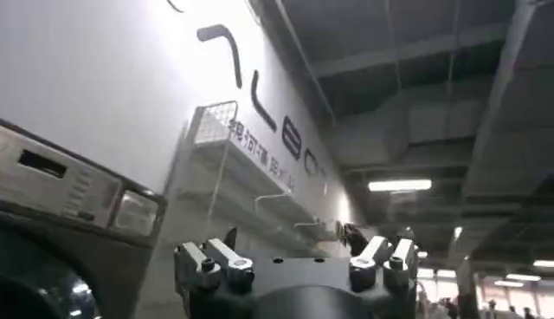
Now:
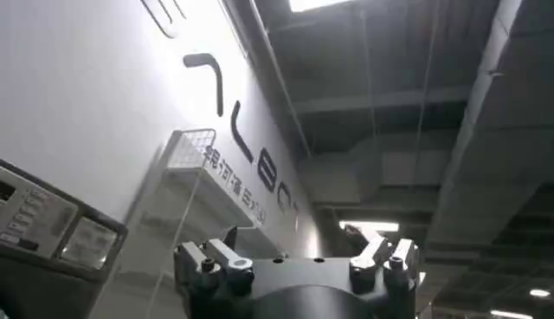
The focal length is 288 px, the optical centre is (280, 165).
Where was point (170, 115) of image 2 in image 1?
[191, 92]
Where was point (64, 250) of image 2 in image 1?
[116, 220]
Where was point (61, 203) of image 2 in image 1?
[107, 178]
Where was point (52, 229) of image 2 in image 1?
[102, 202]
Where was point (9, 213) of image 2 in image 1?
[65, 189]
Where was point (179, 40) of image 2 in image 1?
[189, 13]
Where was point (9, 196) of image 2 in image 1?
[63, 174]
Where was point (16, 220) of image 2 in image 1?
[72, 195]
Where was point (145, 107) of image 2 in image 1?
[167, 86]
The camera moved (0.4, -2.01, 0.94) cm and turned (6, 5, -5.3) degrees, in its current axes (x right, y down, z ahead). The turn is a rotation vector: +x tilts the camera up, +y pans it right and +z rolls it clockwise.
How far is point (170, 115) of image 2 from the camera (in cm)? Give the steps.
In image 1: (191, 92)
Lens distortion: small
Corrected for the turn = (191, 92) rotated by (-6, -5, 5.3) degrees = (171, 113)
Parallax in y = 113 - 115 = -2 px, too small to triangulate
Depth by eye ~ 178.7 cm
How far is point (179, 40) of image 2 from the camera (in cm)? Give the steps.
In image 1: (189, 13)
Lens distortion: small
Corrected for the turn = (189, 13) rotated by (-6, -5, 5.3) degrees = (179, 37)
Parallax in y = 37 - 40 = -3 px, too small to triangulate
Depth by eye ~ 187.2 cm
